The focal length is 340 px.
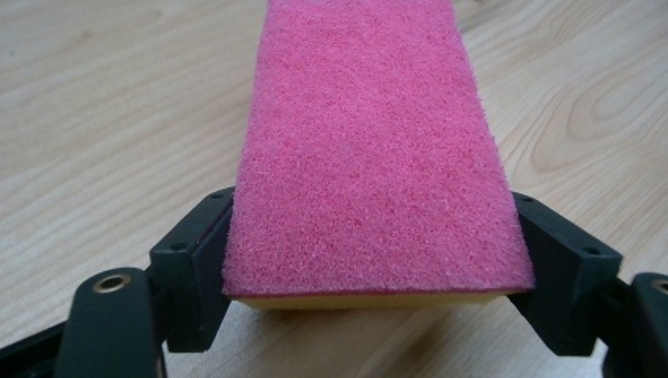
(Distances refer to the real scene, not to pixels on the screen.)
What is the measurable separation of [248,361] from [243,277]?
0.050m

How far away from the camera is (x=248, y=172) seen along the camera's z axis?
0.260 feet

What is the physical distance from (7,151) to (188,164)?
82mm

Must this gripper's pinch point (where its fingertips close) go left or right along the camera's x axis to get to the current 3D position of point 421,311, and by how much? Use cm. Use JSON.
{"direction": "right", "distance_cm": 1.9}

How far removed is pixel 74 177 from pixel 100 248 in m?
0.040

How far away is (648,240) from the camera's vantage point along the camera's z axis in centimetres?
12.7

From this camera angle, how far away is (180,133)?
15.6cm

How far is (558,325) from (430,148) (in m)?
0.044

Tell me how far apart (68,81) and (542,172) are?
23.5 centimetres

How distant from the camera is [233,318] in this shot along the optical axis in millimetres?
110

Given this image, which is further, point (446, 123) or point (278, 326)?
point (278, 326)

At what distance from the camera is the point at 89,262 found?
4.73 inches

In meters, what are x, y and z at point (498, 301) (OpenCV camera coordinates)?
(0.054, 0.037, 0.113)

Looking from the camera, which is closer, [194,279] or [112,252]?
[194,279]

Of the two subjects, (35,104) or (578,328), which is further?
(35,104)

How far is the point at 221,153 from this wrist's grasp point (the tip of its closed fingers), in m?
0.073

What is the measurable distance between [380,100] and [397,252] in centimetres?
4.1

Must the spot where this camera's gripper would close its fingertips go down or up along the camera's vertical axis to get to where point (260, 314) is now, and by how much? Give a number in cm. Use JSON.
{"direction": "down", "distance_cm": 3.3}

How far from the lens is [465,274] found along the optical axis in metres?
0.066

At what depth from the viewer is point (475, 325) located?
0.359 ft

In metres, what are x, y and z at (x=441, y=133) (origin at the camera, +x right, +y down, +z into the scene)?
(0.026, -0.014, 0.082)

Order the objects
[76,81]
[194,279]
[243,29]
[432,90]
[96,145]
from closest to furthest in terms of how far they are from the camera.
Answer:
[194,279]
[432,90]
[96,145]
[76,81]
[243,29]

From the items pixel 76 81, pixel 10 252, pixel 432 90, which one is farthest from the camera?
pixel 76 81

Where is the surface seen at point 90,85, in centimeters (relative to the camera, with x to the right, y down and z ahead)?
(-12.6, -5.4, 17.5)

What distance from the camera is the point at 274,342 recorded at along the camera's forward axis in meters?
0.106

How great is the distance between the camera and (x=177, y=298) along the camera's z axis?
0.214 feet

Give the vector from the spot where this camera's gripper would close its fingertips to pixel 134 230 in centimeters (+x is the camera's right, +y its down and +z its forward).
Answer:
(-8.4, 0.8, 1.4)
